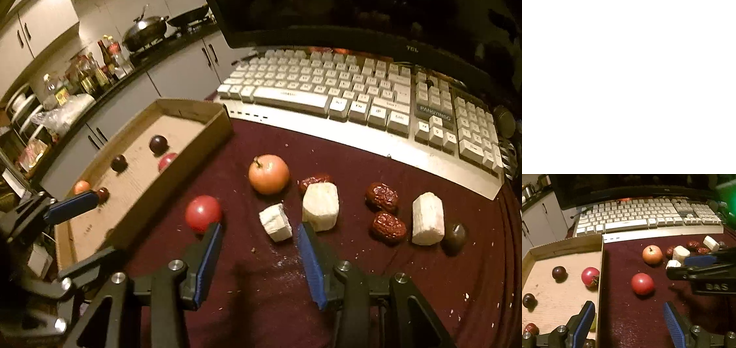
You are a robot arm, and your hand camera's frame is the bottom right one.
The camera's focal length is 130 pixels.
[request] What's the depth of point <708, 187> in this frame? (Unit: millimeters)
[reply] 337 mm.
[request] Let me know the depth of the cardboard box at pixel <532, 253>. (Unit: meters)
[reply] 0.247 m.
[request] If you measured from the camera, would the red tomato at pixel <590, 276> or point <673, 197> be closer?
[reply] The red tomato at pixel <590, 276>.
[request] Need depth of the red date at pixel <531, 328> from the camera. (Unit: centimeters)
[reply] 12.7 cm.
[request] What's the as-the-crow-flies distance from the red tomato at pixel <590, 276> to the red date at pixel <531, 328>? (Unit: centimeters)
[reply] 12.4 cm.
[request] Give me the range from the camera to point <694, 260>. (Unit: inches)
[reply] 7.0 in.
